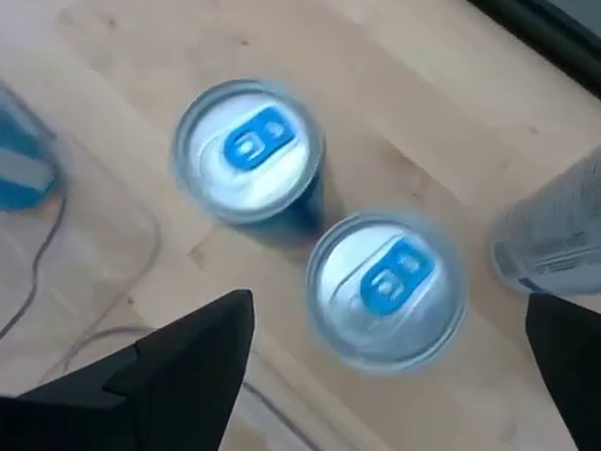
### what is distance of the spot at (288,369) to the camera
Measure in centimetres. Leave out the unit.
26.5

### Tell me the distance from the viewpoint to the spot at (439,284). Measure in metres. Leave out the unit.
0.133

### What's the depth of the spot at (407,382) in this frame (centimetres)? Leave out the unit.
25.3

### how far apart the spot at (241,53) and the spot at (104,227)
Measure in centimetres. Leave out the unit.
14.7

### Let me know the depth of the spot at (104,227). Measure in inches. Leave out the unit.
11.8

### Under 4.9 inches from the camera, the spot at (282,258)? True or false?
false

